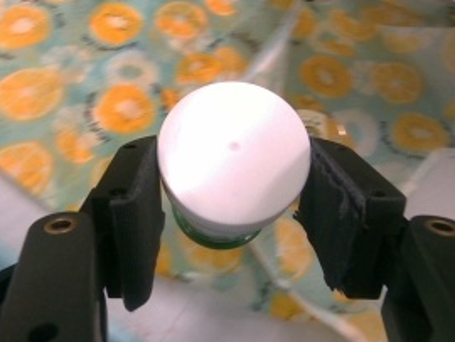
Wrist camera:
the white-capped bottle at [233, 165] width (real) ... 4 cm.
